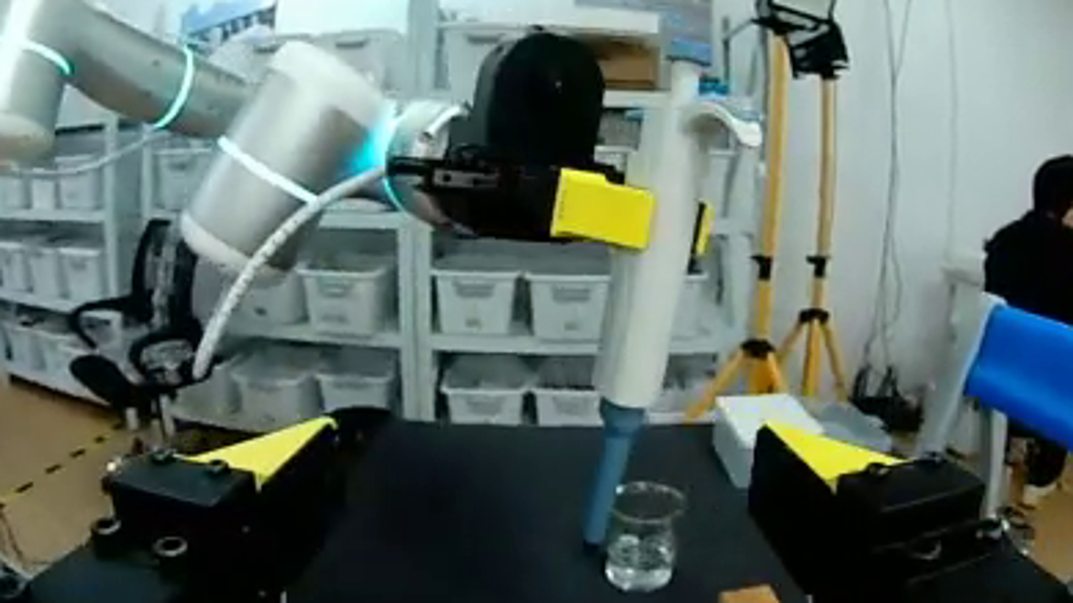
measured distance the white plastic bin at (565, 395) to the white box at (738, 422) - 143 cm.
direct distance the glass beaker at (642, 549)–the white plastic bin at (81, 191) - 270 cm.
